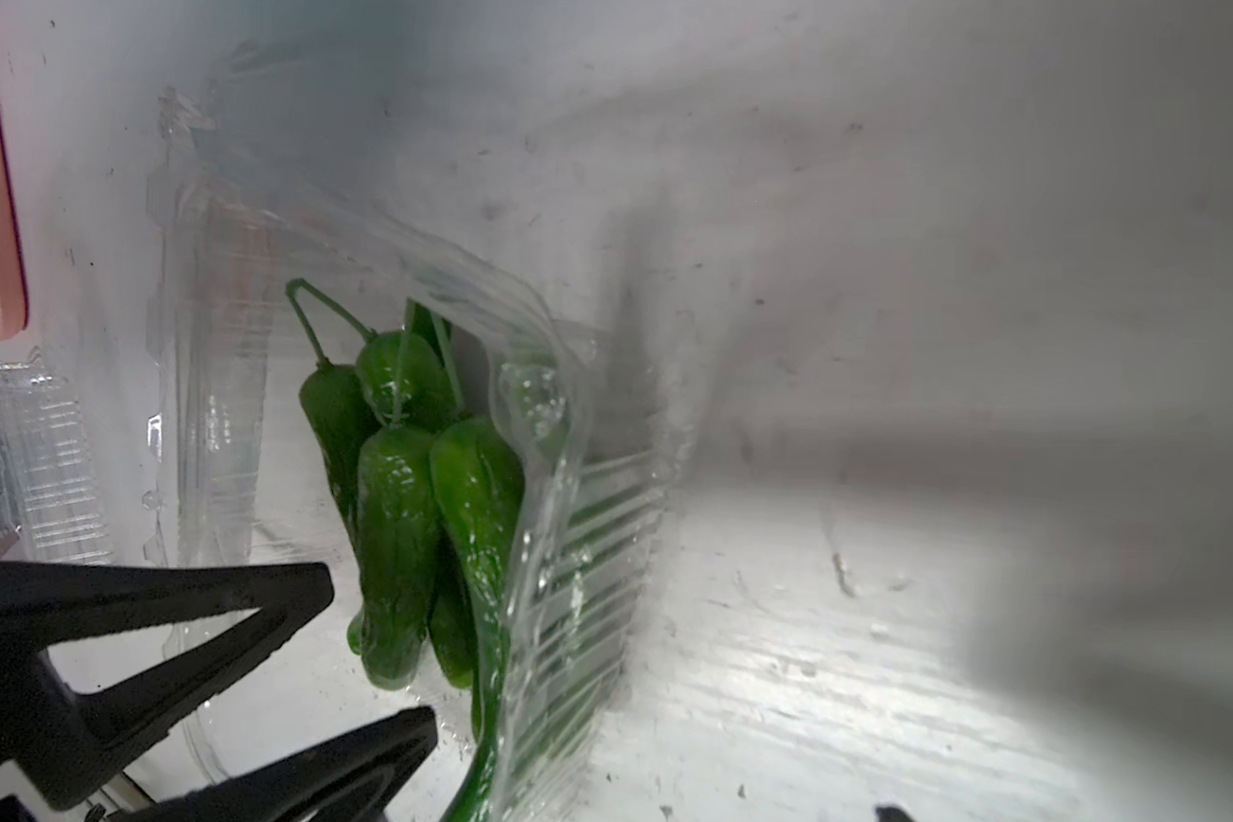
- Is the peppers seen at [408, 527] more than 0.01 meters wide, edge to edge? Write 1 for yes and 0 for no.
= 1
